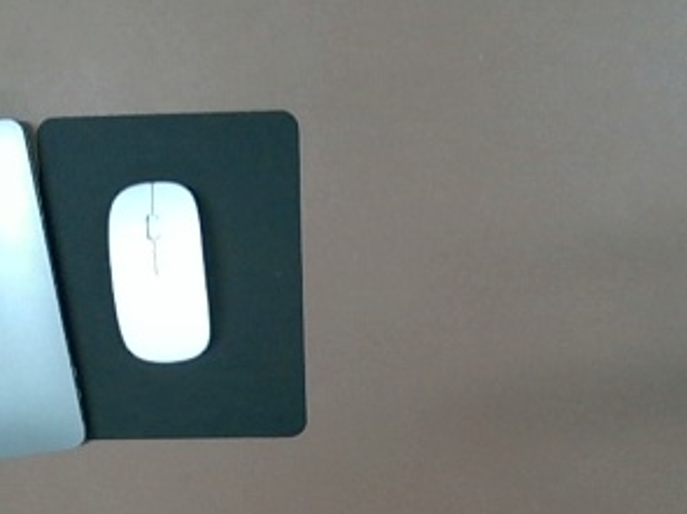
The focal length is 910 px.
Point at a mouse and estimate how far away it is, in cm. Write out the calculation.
Location: (159, 280)
Edge pixels: (150, 181), (166, 364)
Size in pixels = sqrt((166 - 150)^2 + (364 - 181)^2) = 184 px
True size: about 11.7 cm
Distance = focal length * true size / size in pixels = 910 * 11.7 / 184 = 57.9 cm
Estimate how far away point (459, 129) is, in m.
0.557
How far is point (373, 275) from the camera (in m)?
0.576
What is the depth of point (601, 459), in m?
0.596
